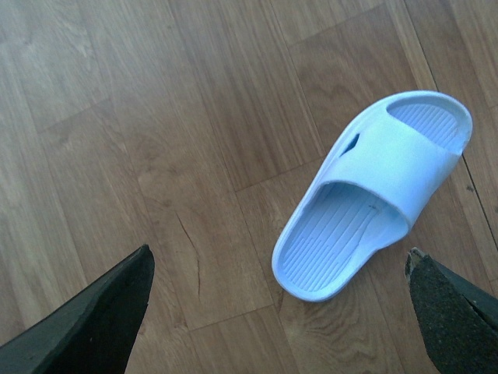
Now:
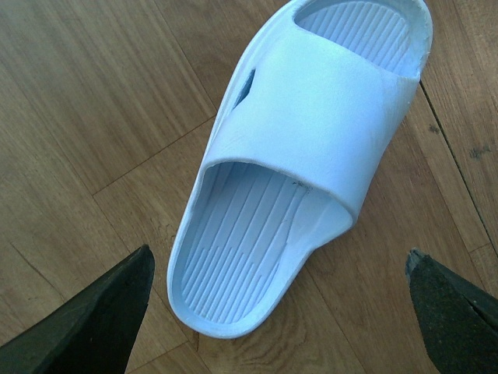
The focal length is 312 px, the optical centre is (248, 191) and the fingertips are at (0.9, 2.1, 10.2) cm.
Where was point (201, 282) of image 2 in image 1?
[296, 259]
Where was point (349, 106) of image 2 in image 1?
[414, 163]
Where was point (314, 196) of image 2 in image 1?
[382, 216]
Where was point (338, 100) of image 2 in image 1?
[408, 159]
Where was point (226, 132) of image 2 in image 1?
[339, 165]
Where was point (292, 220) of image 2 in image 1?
[365, 230]
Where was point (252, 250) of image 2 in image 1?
[334, 244]
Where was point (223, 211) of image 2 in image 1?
[320, 215]
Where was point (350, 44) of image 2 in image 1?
[418, 128]
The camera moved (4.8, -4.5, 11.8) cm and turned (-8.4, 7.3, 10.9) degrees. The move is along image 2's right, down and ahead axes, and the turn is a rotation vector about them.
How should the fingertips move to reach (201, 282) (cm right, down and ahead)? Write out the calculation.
In image 1: (296, 259)
Lens distortion: small
With the camera's turn undone = (296, 259) rotated by (8.4, -7.3, -10.9) degrees = (263, 206)
Disparity in y = 206 - 282 = -76 px
Pixels from centre = 206 - 191 = 15 px
Depth = (focal length * move down - pixels from centre * move ahead) / disparity = (312 * (-4.5) - 15 * 11.8) / (-76) = (-1404 - 177) / (-76) = -1581 / (-76) = 20.8 cm
Right of the camera = (x - centre x) * depth / focal length = (201 - 248) * 20.8 / 312 = -3.1 cm
Down from the camera = (y - centre y) * depth / focal length = (282 - 191) * 20.8 / 312 = 6.1 cm
From the fingertips = (right, down, depth) - fingertips = (-3.1, 6.1, 20.8) - (0.9, 2.1, 10.2) = (-4.0, 4.0, 10.6) cm
Would the fingertips close on that exact spot? no
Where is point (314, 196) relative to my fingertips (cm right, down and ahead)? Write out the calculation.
In image 1: (382, 216)
Lens distortion: small
With the camera's turn undone = (382, 216) rotated by (8.4, -7.3, -10.9) degrees = (336, 149)
Disparity in y = 149 - 196 = -47 px
Pixels from centre = 149 - 191 = -42 px
Depth = (focal length * move down - pixels from centre * move ahead) / disparity = (312 * (-4.5) - (-42) * 11.8) / (-47) = (-1404 - (-495.6)) / (-47) = -908.4 / (-47) = 19.3 cm
Right of the camera = (x - centre x) * depth / focal length = (314 - 248) * 19.3 / 312 = 4.1 cm
Down from the camera = (y - centre y) * depth / focal length = (196 - 191) * 19.3 / 312 = 0.3 cm
From the fingertips = (right, down, depth) - fingertips = (4.1, 0.3, 19.3) - (0.9, 2.1, 10.2) = (3.2, -1.8, 9.1) cm
Would the fingertips close on that exact spot? no
